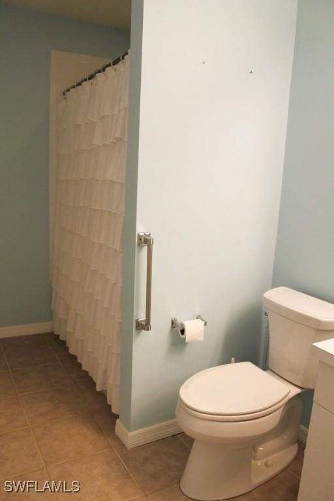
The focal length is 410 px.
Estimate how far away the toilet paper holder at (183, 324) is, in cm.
203.5
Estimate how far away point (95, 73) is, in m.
2.227
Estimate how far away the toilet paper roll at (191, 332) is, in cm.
200.0
